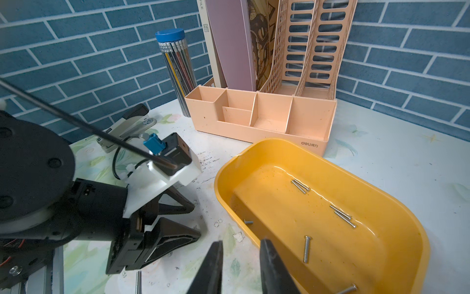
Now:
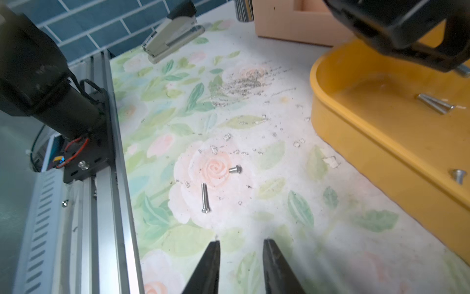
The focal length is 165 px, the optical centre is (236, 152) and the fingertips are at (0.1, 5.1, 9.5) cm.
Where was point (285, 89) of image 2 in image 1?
[212, 176]
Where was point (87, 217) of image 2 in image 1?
out of view
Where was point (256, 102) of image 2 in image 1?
[190, 188]
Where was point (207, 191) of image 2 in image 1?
[141, 279]
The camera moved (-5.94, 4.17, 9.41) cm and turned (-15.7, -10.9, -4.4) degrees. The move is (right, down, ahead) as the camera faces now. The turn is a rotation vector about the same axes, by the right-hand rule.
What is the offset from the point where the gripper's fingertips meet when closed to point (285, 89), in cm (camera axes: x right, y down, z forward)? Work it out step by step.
Match in image 1: (212, 176)
Lens distortion: small
Without the rotation = (212, 176) rotated by (15.7, 10.9, 4.4) degrees = (244, 130)
Disparity in x = 244 − 285 = -41 px
Pixels from centre = 244 − 236 = 8 px
Depth = (focal length × move right − pixels from centre × move ahead) ÷ disparity = (165 × (-5.94) − 8 × 9.41) ÷ (-41) = (-980.1 − 75.28) ÷ (-41) = -1055.38 ÷ (-41) = 25.7 cm
Right of the camera ≈ 7.4 cm
Down from the camera ≈ -9.1 cm
From the fingertips = (right, down, depth) − fingertips = (7.4, -9.1, 25.7) − (0.1, 5.1, 9.5) = (7.3, -14.2, 16.2) cm
Would the fingertips close on that exact spot? no
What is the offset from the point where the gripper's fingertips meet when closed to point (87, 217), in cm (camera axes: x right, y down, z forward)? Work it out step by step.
Match in image 1: out of view, so can't triangulate
Depth by eye ≈ 21.1 cm
Right of the camera ≈ -19.3 cm
Down from the camera ≈ 7.7 cm
From the fingertips = (right, down, depth) − fingertips = (-19.3, 7.7, 21.1) − (0.1, 5.1, 9.5) = (-19.4, 2.6, 11.6) cm
Would the fingertips close on that exact spot? no
